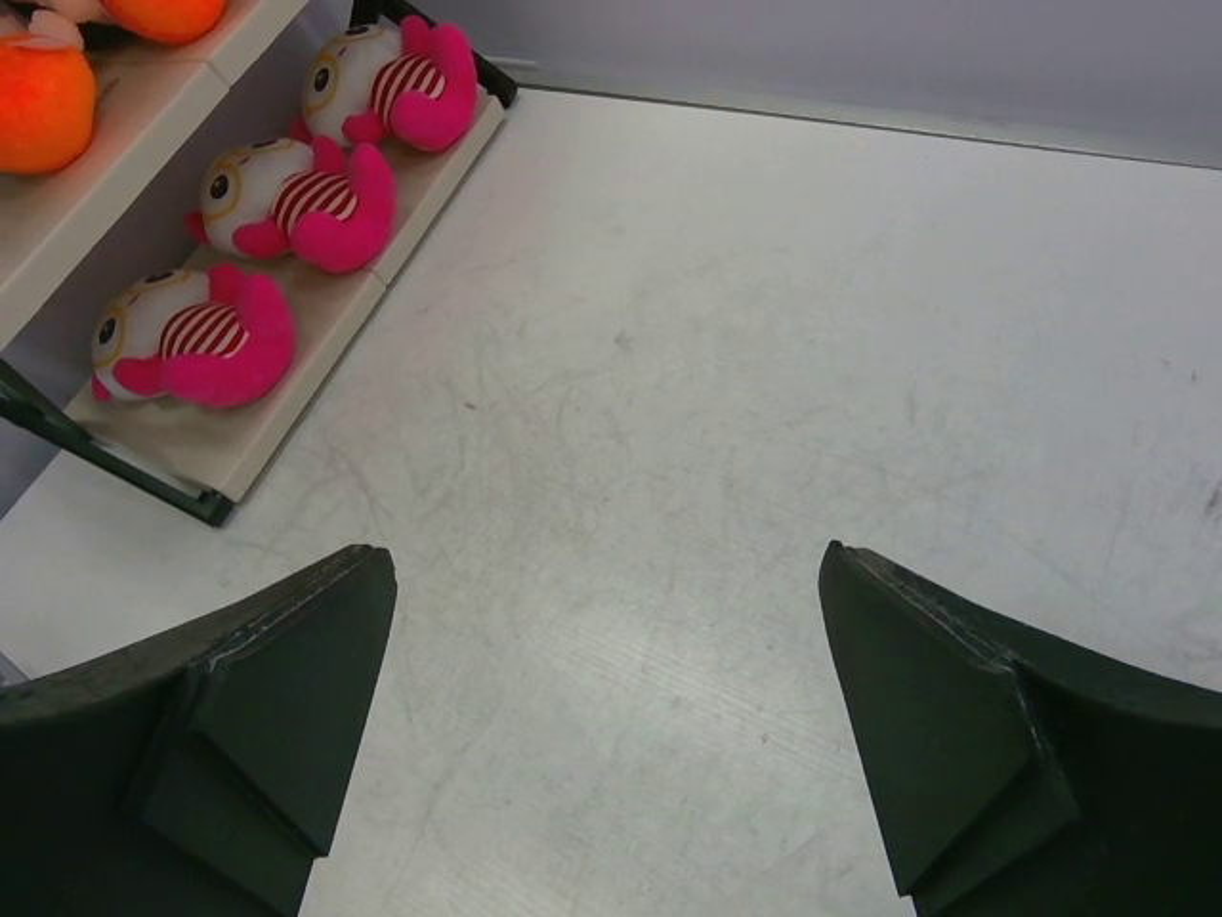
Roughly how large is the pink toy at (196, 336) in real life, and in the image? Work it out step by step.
Real size: about 16.8 cm
Opposite edges: (94, 336), (293, 336)
Size in the image = 293 - 94 = 199 px
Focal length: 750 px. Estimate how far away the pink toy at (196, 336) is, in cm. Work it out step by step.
Distance from the camera = focal length * real size / size in the image = 750 * 16.8 / 199 = 63.3 cm
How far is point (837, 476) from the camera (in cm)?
47.8
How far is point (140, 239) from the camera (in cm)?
73.6
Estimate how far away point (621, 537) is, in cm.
50.0
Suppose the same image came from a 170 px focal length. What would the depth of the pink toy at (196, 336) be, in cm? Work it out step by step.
Distance from the camera = focal length * real size / size in the image = 170 * 16.8 / 199 = 14.4 cm
